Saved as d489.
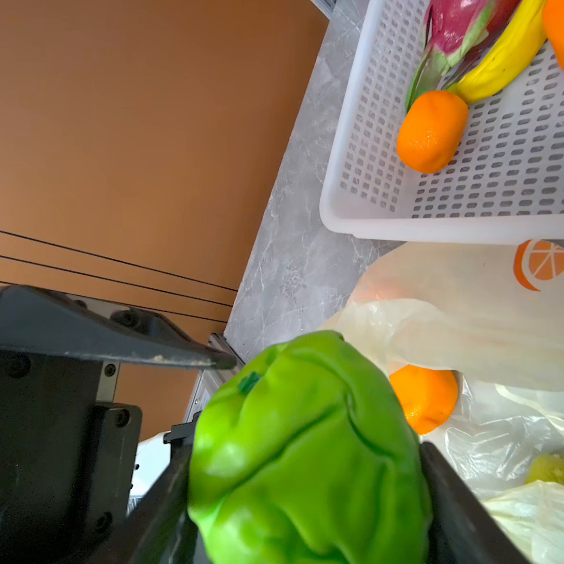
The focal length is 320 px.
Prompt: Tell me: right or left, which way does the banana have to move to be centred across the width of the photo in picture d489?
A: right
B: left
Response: B

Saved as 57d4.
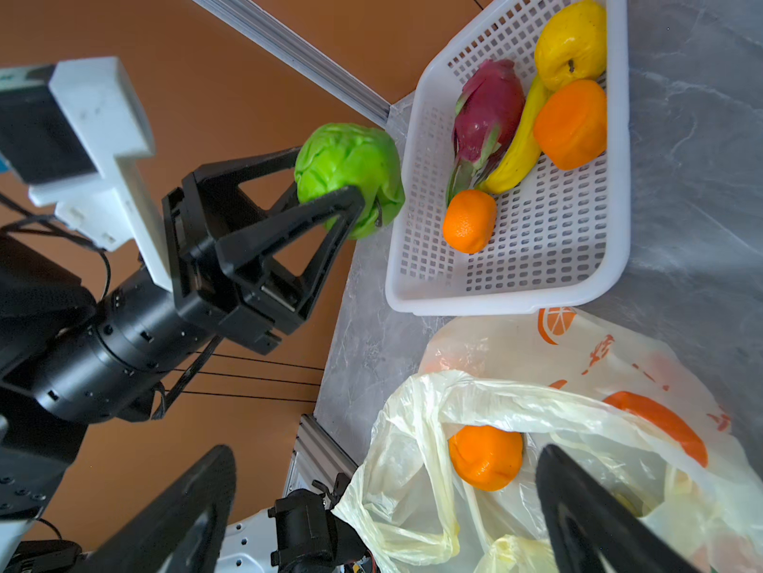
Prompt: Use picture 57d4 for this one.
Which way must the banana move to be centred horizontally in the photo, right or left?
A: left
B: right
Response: A

